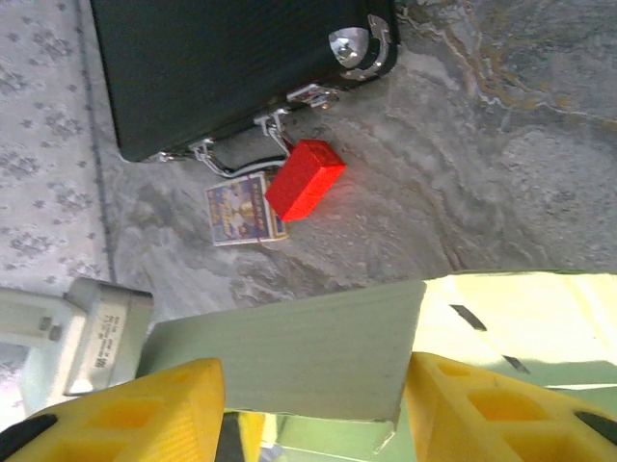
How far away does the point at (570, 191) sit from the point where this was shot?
0.196 m

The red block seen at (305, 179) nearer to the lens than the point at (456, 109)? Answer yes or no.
no

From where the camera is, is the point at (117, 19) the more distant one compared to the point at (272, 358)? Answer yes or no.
yes

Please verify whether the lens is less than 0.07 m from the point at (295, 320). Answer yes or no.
no

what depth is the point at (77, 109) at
0.583 m

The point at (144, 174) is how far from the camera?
0.490 m

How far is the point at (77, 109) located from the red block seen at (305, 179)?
0.498 m

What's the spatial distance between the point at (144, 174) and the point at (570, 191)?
0.463 m

